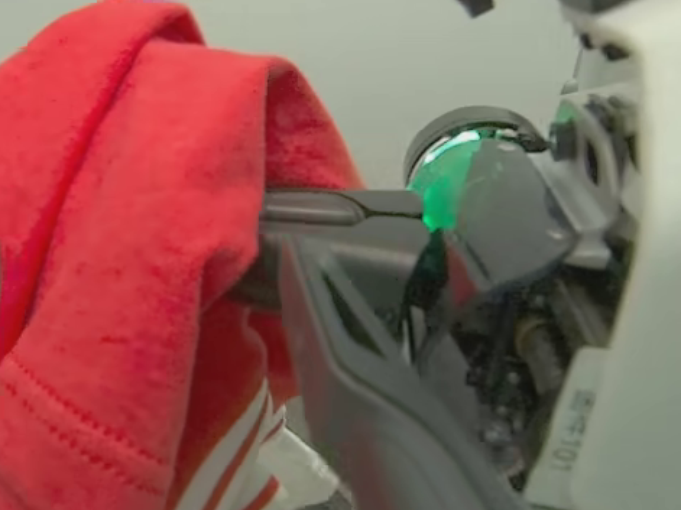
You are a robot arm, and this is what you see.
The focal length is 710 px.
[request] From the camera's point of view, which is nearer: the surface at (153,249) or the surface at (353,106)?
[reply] surface at (153,249)
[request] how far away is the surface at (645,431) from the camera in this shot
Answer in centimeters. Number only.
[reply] 11.8
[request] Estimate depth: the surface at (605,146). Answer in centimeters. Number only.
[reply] 14.1
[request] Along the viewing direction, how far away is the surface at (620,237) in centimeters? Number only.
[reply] 13.1
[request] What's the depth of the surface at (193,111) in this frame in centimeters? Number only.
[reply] 13.8
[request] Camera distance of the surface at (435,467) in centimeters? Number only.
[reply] 7.8
